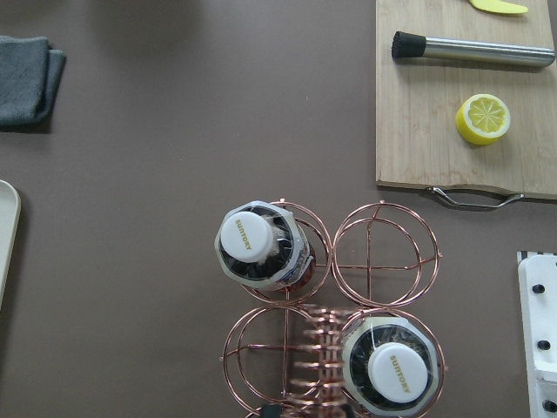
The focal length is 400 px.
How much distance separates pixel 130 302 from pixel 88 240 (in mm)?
88

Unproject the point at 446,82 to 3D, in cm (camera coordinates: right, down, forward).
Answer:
(21.9, -16.9, 53.1)

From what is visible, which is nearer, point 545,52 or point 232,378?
point 232,378

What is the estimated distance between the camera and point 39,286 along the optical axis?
446 mm

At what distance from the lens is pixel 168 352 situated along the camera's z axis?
43.3 centimetres

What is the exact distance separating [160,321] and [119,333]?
1.75 inches

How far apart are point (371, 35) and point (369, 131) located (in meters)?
0.146

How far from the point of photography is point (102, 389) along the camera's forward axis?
16.54 inches

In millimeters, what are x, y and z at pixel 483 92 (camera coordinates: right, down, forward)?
(267, -155, 528)

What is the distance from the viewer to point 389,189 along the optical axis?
1.620 ft

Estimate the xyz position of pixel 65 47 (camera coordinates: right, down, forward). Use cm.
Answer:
(-28.2, -21.7, 53.3)

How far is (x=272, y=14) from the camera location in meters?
0.561

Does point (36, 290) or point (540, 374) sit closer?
point (540, 374)

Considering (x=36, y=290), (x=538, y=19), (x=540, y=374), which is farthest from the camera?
(x=538, y=19)

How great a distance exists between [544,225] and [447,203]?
0.388 feet

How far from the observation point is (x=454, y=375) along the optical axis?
43.5 cm

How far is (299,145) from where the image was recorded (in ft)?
1.659

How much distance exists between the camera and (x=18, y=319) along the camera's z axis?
436 millimetres

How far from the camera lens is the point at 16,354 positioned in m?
0.426

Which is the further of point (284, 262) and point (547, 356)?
point (547, 356)

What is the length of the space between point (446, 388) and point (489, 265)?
0.488 feet

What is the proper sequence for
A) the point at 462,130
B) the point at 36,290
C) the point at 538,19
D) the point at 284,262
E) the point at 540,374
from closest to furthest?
the point at 284,262 → the point at 540,374 → the point at 36,290 → the point at 462,130 → the point at 538,19

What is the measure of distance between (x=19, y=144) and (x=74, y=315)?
0.223m
